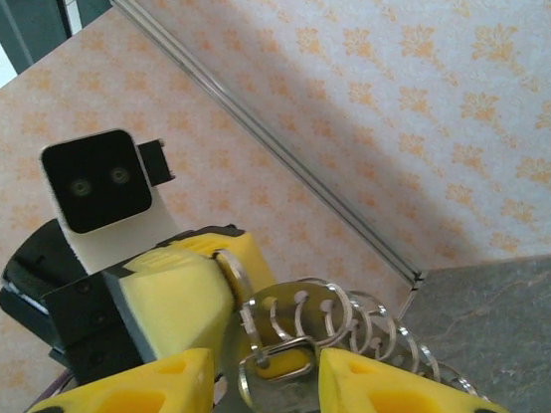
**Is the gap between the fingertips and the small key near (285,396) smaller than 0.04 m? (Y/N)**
Y

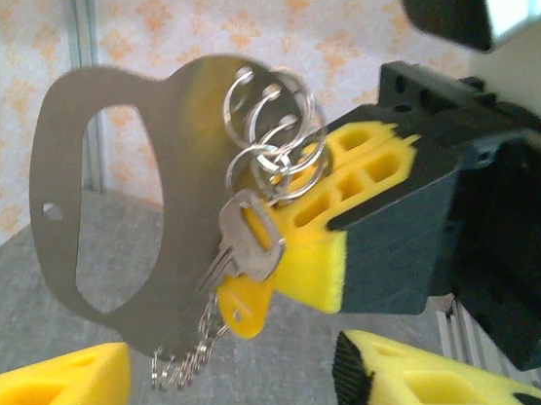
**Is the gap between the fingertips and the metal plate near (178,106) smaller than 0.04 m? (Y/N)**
N

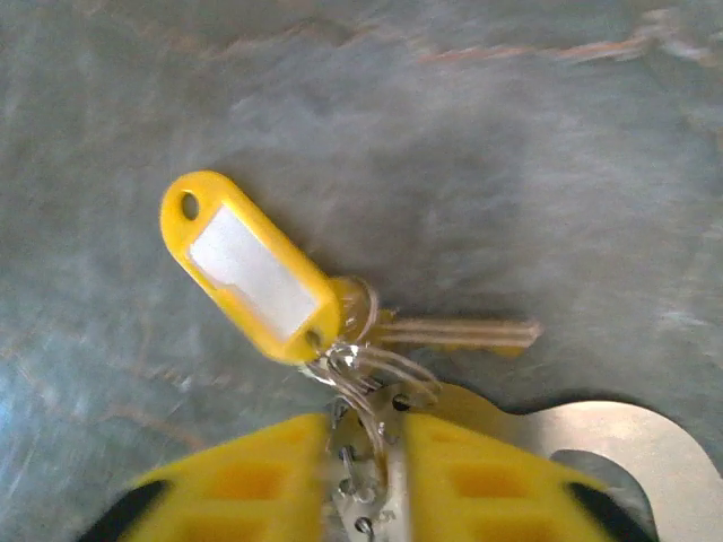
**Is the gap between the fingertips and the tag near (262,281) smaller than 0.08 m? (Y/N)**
Y

